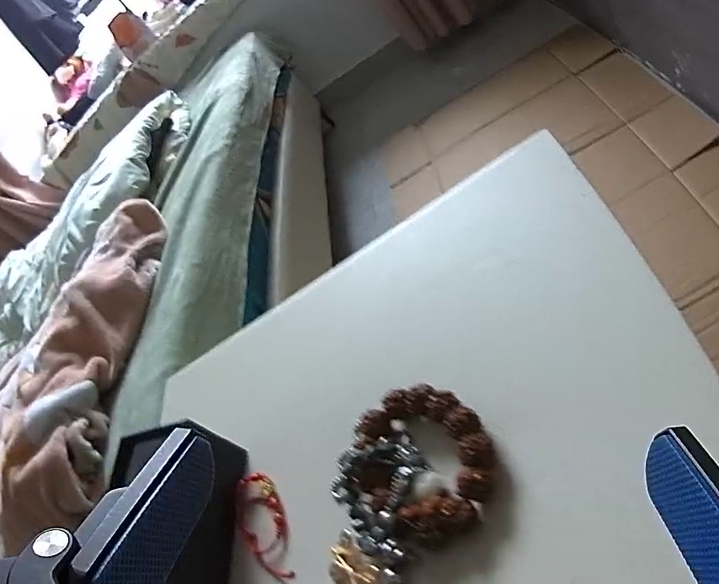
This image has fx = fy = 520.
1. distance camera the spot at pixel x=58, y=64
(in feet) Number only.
6.2
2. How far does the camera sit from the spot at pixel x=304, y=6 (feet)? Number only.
5.1
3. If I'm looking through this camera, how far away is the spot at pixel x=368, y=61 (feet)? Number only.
5.7
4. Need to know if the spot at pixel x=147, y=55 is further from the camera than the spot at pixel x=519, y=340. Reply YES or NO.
YES
